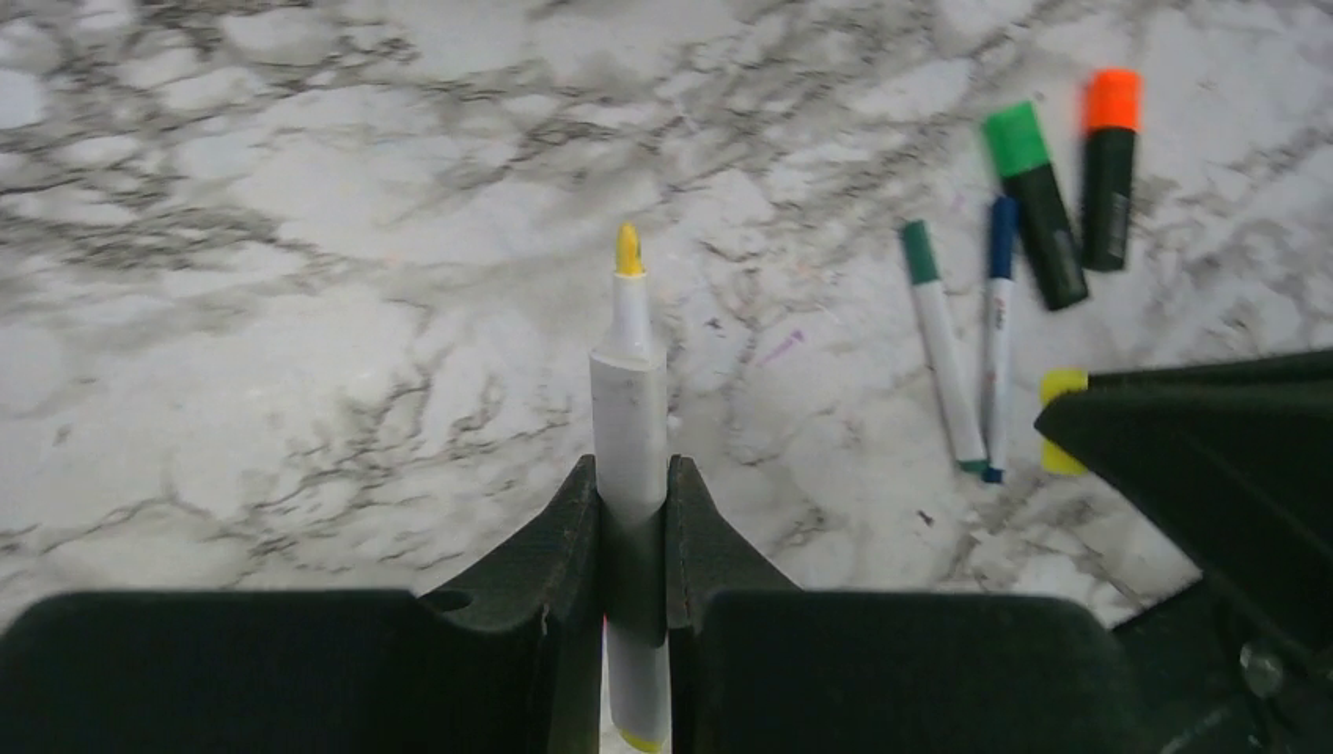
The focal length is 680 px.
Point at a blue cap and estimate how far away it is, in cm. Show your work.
Position in the image: (1006, 204)
Edges: (999, 277), (1005, 196)
Span in pixels = sqrt((1005 - 999)^2 + (277 - 196)^2) = 81 px
True span: about 4.1 cm
Depth = focal length * true span / span in pixels = 680 * 4.1 / 81 = 34.4 cm
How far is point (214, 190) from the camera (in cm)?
24.8
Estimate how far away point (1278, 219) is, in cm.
40.1
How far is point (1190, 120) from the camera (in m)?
0.39
